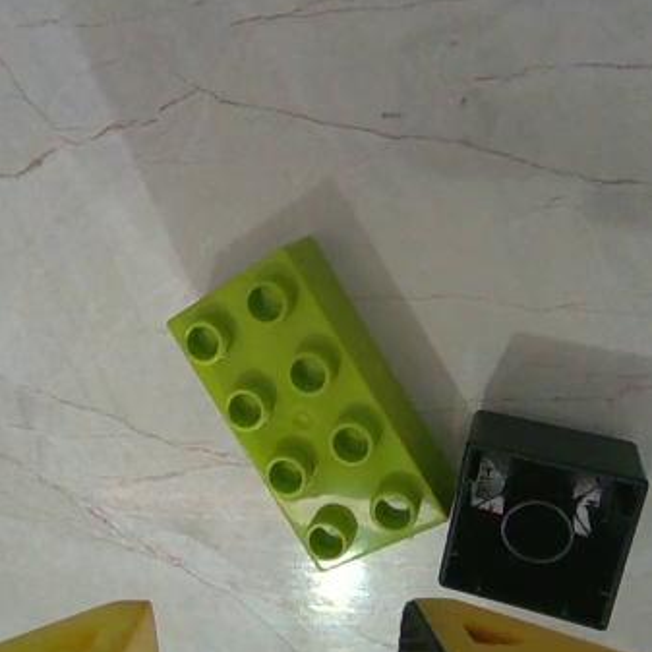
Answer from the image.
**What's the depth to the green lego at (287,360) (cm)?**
15.3

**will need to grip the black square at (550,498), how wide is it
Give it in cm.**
3.2

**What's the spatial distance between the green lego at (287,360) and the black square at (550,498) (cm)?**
5.6

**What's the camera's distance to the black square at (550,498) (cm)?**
14.0

